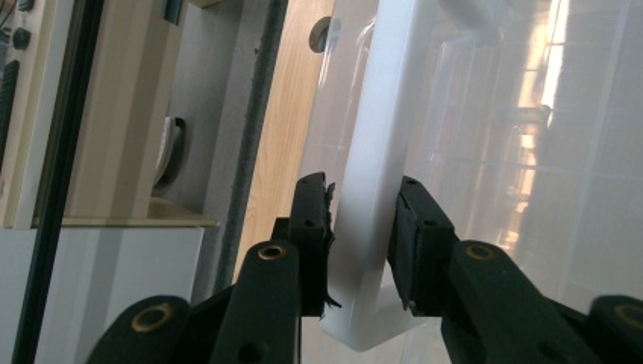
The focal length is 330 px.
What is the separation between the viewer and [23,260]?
3.384 feet

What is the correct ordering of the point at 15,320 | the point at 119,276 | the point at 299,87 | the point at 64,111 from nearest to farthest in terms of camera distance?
the point at 299,87 < the point at 64,111 < the point at 15,320 < the point at 119,276

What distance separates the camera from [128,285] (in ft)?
4.189

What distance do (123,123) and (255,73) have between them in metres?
0.587

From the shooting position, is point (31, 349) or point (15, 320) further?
point (15, 320)

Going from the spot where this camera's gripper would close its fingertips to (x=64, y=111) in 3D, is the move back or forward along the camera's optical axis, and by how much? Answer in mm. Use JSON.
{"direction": "forward", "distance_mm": 694}

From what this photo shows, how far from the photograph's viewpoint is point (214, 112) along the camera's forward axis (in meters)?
1.666

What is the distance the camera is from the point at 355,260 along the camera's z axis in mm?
92

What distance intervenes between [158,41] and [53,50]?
0.340 m

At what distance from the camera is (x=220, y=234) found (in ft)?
5.019

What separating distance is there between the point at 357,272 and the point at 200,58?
197.4 cm

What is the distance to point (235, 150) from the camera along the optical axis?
4.994ft

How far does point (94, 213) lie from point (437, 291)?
1392mm

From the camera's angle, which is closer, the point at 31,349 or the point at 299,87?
the point at 299,87

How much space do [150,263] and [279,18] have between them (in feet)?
3.815

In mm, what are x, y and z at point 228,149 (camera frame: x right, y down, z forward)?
(-446, -151, 1561)

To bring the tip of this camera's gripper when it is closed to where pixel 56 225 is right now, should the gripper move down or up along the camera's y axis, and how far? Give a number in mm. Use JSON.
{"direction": "down", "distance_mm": 106}

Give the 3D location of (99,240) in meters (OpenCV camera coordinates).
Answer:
(-0.805, 0.213, 1.180)

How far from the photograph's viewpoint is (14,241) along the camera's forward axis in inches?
39.73

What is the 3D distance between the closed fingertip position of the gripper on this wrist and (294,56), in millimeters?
404

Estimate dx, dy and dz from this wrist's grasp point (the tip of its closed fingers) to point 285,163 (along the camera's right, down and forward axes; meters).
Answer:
(-0.060, -0.033, 0.343)

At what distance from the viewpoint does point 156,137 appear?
1299 mm

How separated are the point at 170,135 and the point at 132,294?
0.862 meters

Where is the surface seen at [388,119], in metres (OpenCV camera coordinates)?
(0.018, -0.017, 0.088)

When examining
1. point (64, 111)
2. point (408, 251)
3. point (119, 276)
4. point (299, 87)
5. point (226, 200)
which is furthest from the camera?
point (226, 200)

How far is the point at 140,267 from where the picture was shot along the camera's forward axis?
51.30 inches

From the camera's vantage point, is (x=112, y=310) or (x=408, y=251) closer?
(x=408, y=251)
